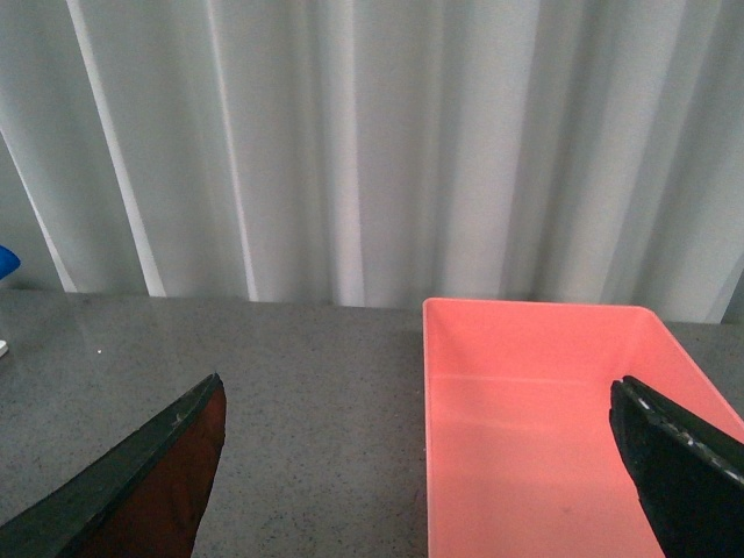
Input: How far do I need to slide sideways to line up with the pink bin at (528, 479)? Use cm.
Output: Right by 13.4 cm.
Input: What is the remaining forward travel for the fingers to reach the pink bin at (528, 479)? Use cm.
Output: 20.0 cm.
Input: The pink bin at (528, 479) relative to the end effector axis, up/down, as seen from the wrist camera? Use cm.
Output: Down by 29.6 cm.
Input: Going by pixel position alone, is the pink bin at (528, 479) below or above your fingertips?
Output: Below.
